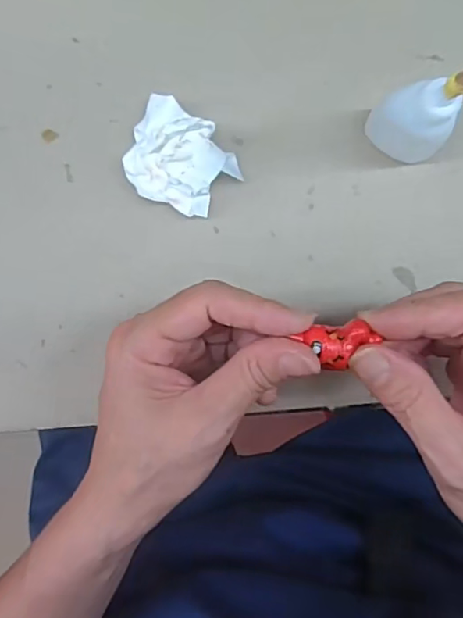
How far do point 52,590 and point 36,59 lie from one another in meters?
0.268

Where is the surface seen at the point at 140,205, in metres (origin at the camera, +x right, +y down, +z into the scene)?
(-0.048, -0.054, 0.302)

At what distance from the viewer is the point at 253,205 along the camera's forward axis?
0.986 feet

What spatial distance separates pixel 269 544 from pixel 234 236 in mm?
203

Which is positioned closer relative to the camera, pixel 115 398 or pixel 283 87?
pixel 115 398

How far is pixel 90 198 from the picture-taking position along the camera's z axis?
0.994 feet

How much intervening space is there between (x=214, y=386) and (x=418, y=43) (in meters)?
0.206

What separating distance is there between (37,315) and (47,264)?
2.8cm

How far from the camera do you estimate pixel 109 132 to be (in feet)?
1.011

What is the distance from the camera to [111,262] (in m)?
0.301

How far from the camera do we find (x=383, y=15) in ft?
0.986

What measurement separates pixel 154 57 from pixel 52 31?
0.187ft

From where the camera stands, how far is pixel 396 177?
0.298 metres

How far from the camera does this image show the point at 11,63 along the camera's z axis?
0.307 meters

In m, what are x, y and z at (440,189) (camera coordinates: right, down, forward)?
(0.105, -0.060, 0.297)

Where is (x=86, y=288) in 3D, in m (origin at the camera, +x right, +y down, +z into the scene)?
(-0.078, -0.011, 0.302)

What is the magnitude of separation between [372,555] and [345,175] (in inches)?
9.17

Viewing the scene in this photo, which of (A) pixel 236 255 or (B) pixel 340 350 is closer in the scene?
(B) pixel 340 350

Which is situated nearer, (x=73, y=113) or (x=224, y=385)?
(x=224, y=385)

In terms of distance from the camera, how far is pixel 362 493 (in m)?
0.405

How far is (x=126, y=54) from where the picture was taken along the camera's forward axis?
308 millimetres
